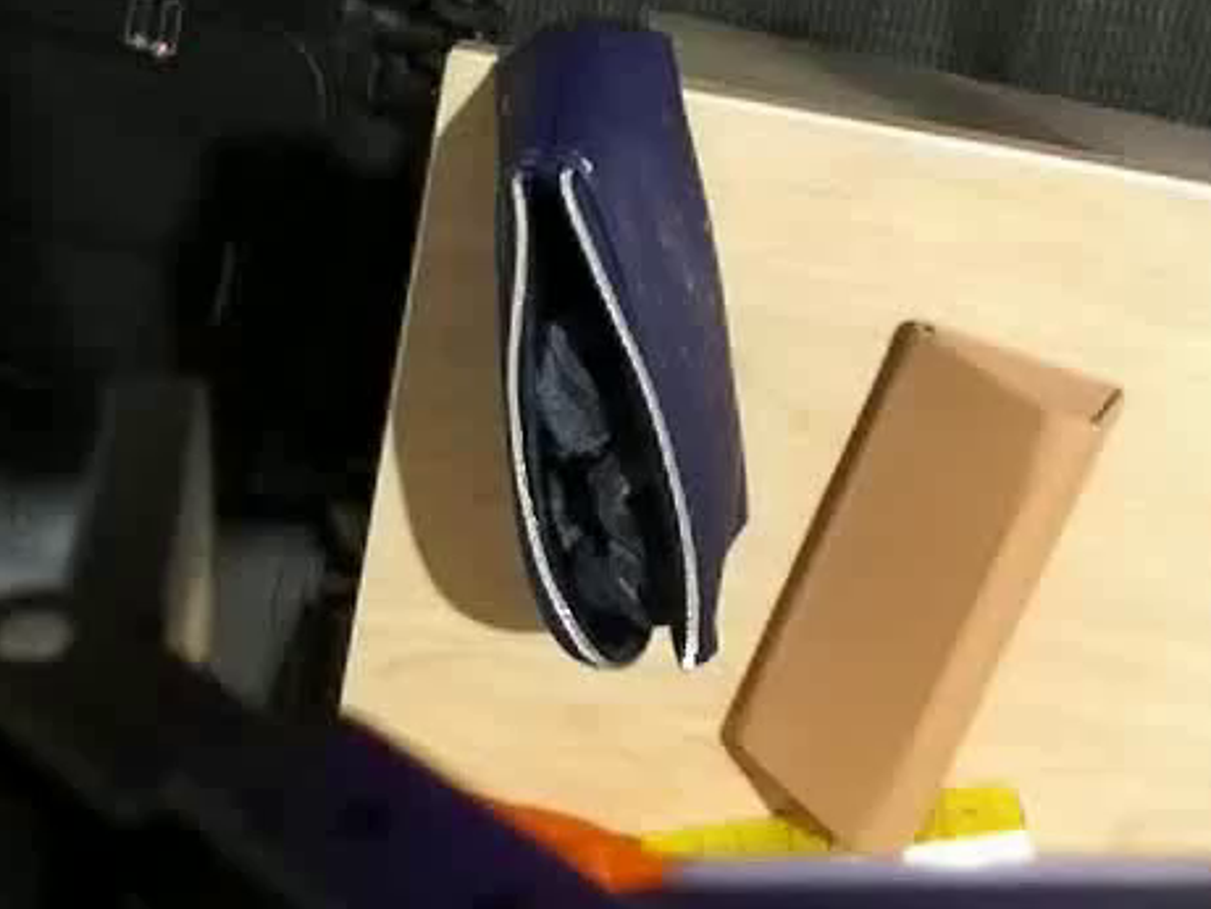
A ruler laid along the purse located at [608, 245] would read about 189 millimetres.
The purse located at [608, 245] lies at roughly 513 millimetres from the camera.
